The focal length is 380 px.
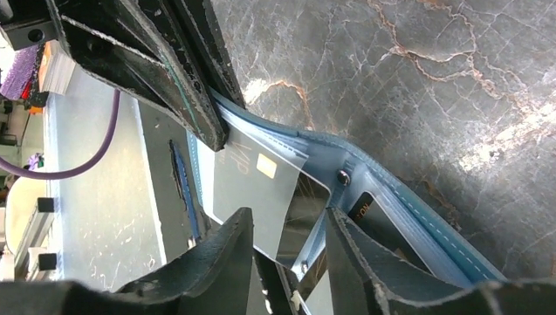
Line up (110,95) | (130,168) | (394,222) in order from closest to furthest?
(394,222) < (130,168) < (110,95)

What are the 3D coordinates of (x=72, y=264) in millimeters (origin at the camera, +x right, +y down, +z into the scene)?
(-309, 162, 570)

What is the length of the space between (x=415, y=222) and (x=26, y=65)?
2.909 feet

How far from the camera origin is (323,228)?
151 mm

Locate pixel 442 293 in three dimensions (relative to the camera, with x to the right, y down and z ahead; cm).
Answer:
(3.0, 2.5, 6.7)

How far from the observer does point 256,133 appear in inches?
5.52

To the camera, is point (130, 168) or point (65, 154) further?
point (65, 154)

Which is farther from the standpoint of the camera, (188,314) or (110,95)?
(110,95)

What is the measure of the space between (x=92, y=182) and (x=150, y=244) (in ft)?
0.694

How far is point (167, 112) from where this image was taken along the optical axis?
0.162 meters

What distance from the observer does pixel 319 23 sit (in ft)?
0.730

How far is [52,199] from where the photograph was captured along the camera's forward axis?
2.279 feet

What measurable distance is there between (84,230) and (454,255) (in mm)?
536

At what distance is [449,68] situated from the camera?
0.158 metres

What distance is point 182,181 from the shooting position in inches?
12.66

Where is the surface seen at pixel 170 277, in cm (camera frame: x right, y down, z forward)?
(-2.3, 2.5, 7.9)

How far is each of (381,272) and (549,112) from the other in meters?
0.097

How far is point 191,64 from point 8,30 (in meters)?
0.079

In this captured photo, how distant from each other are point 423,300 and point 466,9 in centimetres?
13.9

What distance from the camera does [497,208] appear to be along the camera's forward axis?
0.452 ft

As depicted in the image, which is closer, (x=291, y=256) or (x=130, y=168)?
(x=291, y=256)

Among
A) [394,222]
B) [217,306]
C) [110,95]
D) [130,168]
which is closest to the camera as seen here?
[217,306]

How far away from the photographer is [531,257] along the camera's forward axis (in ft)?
0.418
